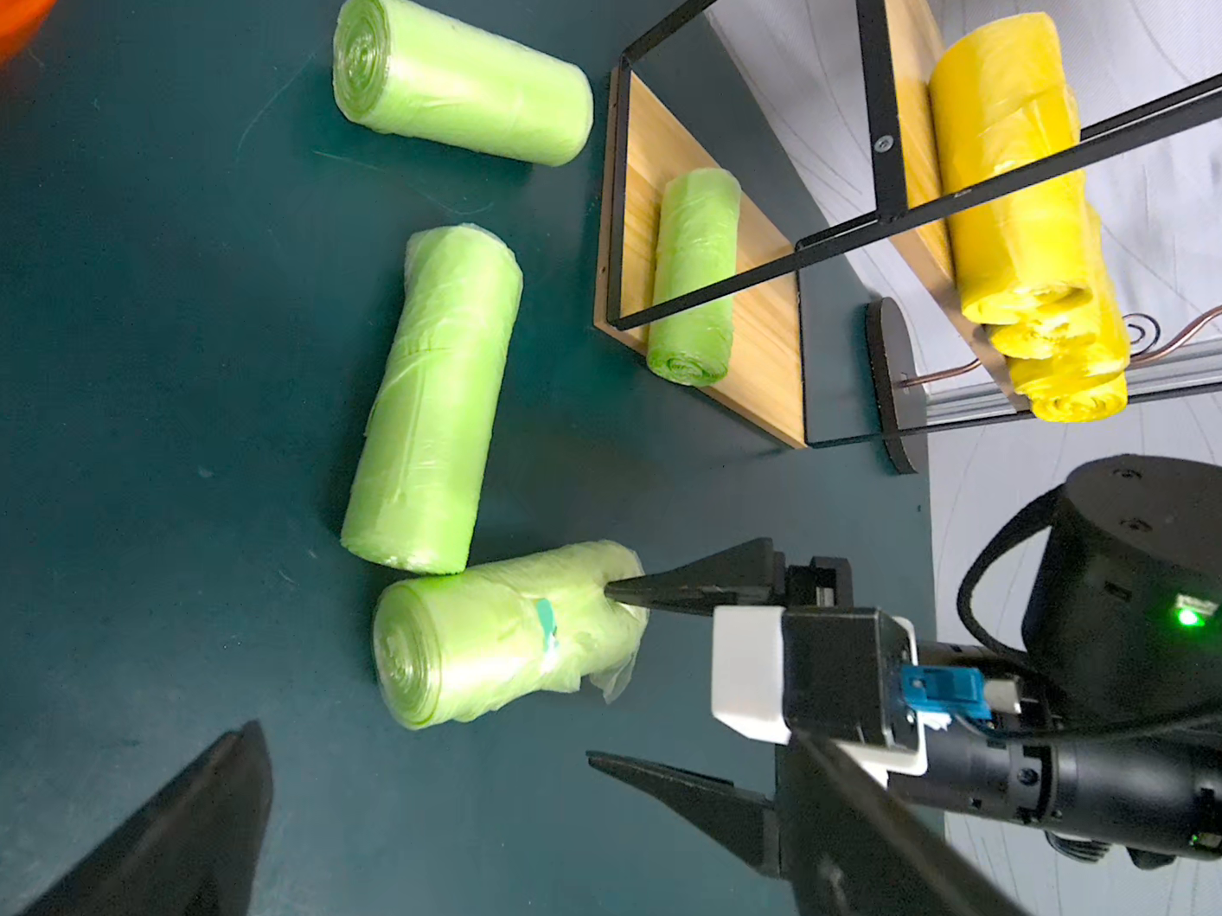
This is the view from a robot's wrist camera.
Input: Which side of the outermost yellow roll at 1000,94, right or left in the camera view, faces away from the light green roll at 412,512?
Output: right
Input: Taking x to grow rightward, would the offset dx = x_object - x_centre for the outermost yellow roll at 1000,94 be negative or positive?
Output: positive
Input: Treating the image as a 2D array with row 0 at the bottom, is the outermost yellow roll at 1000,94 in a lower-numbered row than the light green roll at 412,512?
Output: no
